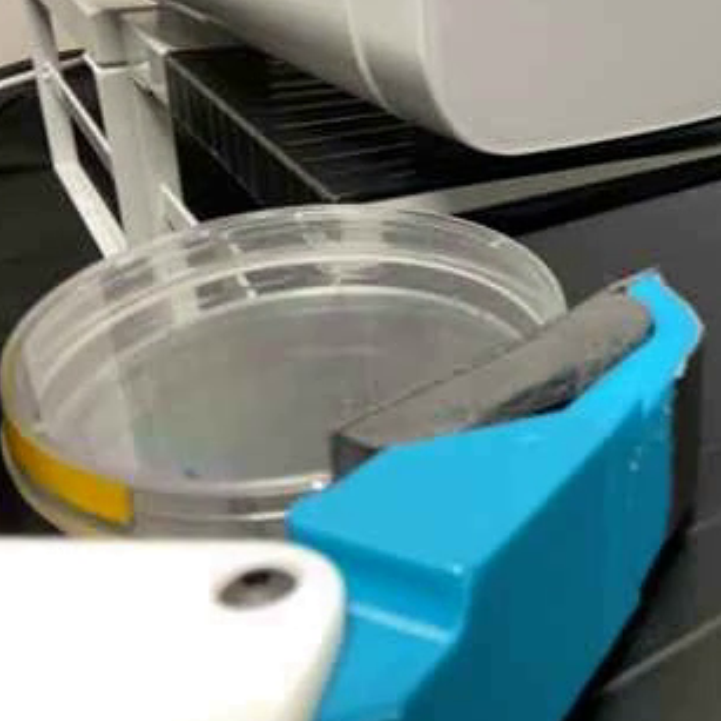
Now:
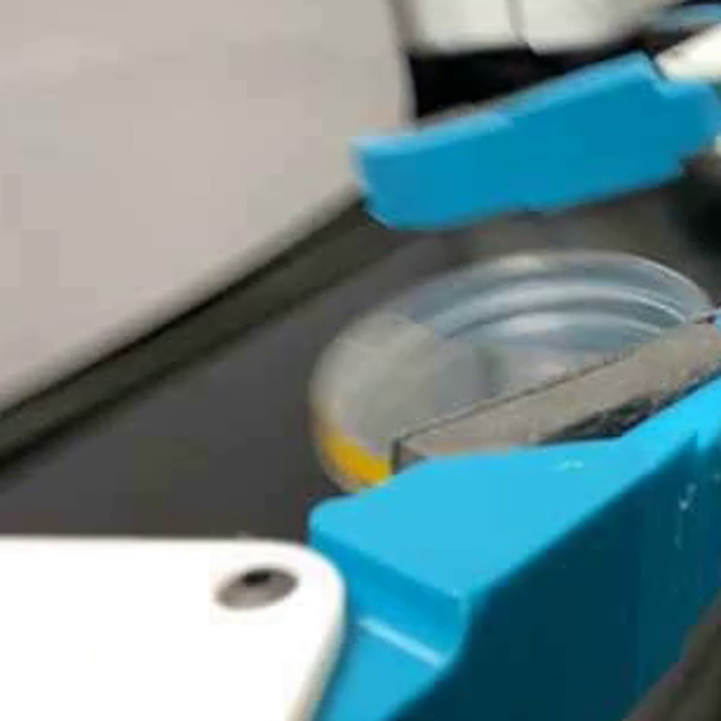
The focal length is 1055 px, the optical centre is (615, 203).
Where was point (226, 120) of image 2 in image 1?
out of view
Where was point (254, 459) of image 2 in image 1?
out of view
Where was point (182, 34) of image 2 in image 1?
out of view
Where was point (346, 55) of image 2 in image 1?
out of view
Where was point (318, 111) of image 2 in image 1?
out of view
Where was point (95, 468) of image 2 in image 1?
out of view
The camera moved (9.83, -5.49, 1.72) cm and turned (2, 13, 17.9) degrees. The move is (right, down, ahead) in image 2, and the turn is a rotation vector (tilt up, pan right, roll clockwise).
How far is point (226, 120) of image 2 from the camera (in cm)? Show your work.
In image 1: out of view, so can't triangulate
Depth ≈ 35.8 cm
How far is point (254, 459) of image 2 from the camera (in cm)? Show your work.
In image 1: out of view, so can't triangulate
Depth ≈ 26.0 cm
